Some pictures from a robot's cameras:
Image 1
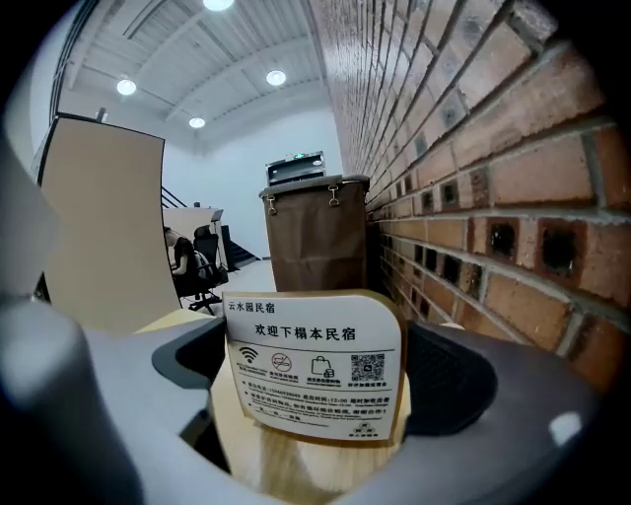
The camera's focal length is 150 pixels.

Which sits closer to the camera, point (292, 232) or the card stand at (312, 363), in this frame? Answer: card stand at (312, 363)
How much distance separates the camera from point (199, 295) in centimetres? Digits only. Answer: 158.7
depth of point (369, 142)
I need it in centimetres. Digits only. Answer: 64.2
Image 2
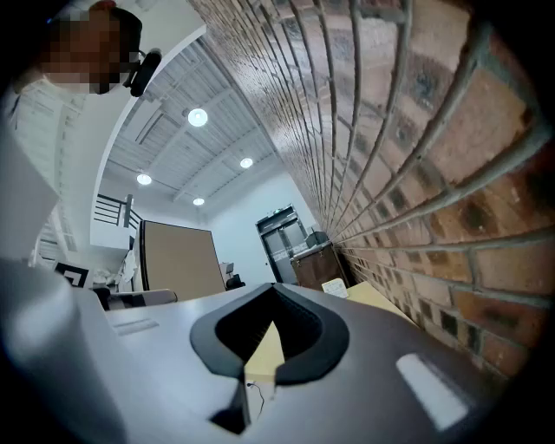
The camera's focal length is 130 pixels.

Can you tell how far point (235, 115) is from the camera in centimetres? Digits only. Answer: 379.9
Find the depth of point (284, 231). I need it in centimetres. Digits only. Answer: 552.0
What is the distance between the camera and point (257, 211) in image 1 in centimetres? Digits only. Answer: 472.5
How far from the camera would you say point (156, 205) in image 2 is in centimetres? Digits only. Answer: 460.4
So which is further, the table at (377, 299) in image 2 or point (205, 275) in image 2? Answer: point (205, 275) in image 2
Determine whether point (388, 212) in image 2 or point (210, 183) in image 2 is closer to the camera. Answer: point (388, 212) in image 2
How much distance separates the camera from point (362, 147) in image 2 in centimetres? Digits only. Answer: 21.5
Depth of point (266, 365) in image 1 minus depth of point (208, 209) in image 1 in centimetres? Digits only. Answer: -319.5
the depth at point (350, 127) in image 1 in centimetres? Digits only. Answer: 114.1
